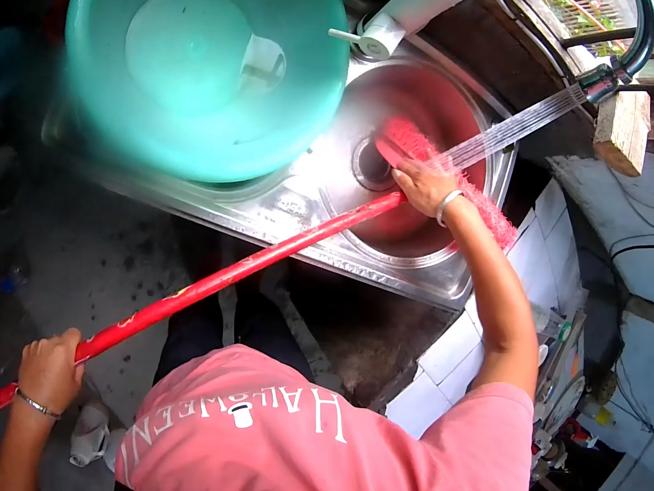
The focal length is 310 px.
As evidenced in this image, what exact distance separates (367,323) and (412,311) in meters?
0.132

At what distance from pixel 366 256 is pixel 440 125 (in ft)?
1.045

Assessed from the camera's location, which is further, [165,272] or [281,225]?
[165,272]

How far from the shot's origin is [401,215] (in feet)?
2.021

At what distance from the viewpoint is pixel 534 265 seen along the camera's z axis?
0.658m

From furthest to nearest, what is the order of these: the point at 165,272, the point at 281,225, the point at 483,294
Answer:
the point at 165,272, the point at 281,225, the point at 483,294

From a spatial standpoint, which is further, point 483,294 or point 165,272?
point 165,272

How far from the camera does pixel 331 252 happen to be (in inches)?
16.65

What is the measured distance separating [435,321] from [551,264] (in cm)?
39.5

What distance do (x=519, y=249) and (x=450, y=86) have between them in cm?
41.8

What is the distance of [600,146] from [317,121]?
1.437 feet

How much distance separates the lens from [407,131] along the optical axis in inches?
21.79

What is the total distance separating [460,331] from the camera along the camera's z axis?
0.600m

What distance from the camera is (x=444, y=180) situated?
441mm

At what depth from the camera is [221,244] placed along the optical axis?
1138mm

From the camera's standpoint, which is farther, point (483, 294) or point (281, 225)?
point (281, 225)

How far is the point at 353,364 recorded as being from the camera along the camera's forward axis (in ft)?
2.248

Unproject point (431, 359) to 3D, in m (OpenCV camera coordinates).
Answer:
(0.223, 0.240, 0.594)

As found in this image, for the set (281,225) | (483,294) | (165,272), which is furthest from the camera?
(165,272)

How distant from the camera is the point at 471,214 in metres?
0.381

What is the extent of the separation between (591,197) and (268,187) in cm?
83.7

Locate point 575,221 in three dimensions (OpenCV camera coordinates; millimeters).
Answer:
(837, -88, 787)

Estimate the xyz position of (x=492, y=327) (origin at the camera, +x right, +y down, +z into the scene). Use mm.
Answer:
(200, 97, 325)
